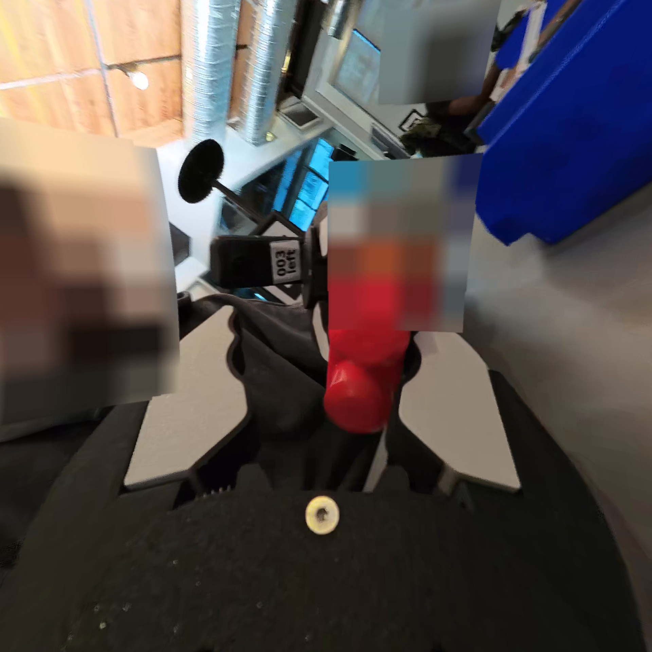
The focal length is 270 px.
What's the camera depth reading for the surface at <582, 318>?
16.8 centimeters.
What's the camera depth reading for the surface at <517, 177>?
20.9 centimeters.
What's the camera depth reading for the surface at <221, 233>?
395.4 centimeters.
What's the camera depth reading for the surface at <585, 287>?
18.1 centimeters.
